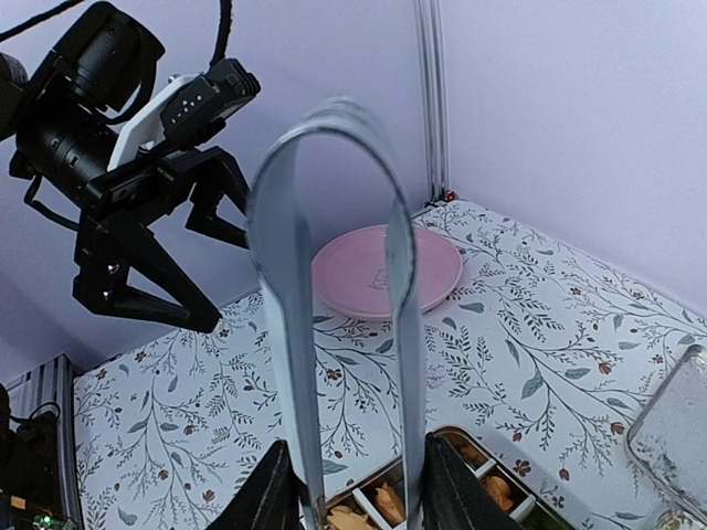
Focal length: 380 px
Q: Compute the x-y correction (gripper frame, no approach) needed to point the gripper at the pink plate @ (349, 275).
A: 1 centimeter left, then 15 centimeters down.
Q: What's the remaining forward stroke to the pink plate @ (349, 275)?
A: Approx. 40 centimeters.
